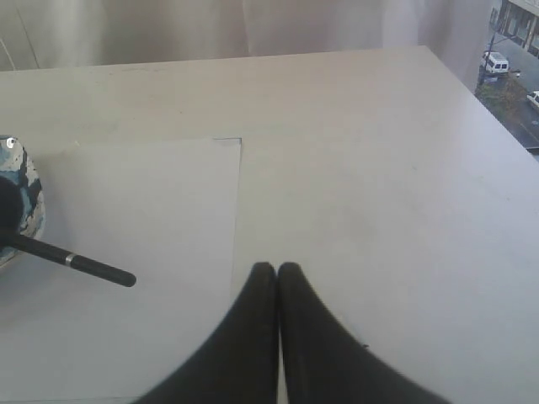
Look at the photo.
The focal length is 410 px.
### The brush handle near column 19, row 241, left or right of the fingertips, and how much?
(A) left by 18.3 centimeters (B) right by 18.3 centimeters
A

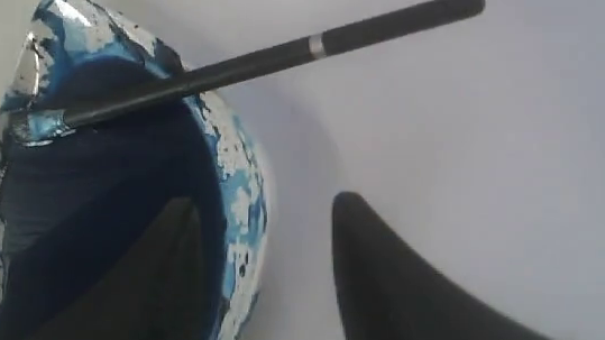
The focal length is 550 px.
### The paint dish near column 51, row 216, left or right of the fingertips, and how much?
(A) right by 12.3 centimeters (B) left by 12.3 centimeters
B

